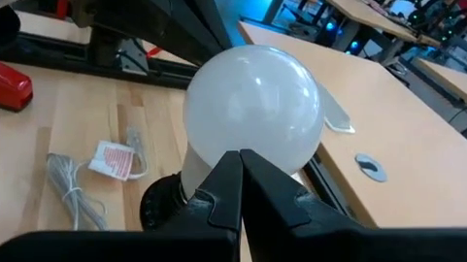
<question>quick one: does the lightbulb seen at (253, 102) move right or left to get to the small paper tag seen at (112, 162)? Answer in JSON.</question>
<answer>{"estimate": "left"}</answer>
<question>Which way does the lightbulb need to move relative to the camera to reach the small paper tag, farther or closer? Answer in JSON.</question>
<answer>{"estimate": "farther"}</answer>
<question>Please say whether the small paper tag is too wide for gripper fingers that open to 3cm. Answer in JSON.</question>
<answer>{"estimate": true}</answer>
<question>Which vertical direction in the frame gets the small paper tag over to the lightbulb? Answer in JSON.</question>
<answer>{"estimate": "up"}</answer>
